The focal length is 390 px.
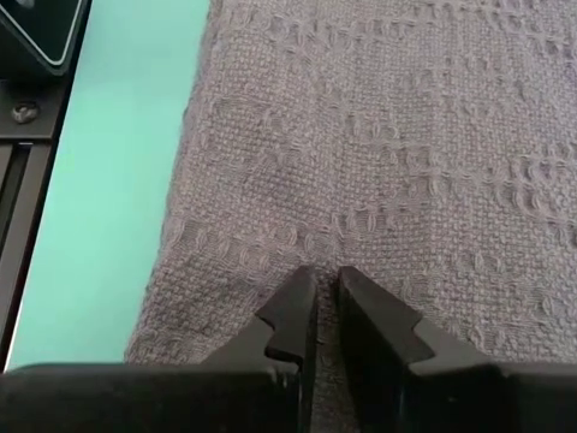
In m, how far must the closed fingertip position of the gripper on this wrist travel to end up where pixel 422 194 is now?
0.039

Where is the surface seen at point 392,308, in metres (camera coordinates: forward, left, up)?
(0.078, -0.021, -0.019)

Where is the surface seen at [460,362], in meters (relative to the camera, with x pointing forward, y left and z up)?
(0.058, -0.026, -0.022)

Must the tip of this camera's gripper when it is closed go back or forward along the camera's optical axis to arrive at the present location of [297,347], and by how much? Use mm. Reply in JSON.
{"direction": "back", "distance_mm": 45}

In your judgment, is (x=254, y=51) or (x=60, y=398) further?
(x=254, y=51)

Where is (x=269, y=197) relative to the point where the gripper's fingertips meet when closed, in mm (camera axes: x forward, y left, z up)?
(6, 17, 24)

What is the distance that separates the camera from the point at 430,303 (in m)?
0.106

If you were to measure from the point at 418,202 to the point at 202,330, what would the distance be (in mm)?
71

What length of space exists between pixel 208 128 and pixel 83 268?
0.055 metres

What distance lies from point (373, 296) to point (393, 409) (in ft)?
0.077

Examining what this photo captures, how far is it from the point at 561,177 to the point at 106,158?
142mm

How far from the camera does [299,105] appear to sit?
4.94 inches

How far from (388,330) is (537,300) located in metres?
0.062

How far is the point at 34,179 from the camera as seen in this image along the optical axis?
125mm

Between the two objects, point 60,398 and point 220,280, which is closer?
point 60,398

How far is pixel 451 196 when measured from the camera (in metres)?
0.115

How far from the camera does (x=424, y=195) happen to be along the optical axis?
0.115 meters

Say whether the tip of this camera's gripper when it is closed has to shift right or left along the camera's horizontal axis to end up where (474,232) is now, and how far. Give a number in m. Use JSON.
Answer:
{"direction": "right", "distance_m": 0.042}

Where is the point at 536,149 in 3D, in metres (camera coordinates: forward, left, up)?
(0.121, -0.078, 0.021)

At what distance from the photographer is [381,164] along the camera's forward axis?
120mm

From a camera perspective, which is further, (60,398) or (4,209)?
(4,209)

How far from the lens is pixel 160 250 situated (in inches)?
4.26

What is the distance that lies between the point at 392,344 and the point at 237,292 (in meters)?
0.051

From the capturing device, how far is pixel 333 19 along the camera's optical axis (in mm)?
138

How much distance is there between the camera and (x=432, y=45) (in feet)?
0.446
